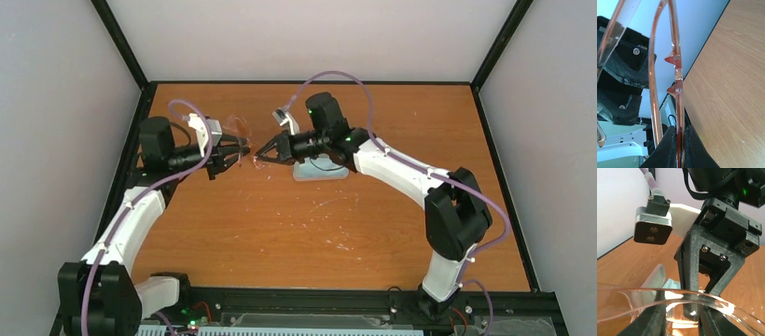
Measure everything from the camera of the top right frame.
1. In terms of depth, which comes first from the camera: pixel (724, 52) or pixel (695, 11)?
Pixel (724, 52)
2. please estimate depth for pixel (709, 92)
44.0 centimeters
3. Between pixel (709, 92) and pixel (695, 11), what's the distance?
31.2 centimeters
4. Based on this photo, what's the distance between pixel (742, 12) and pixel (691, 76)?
27.2 centimeters
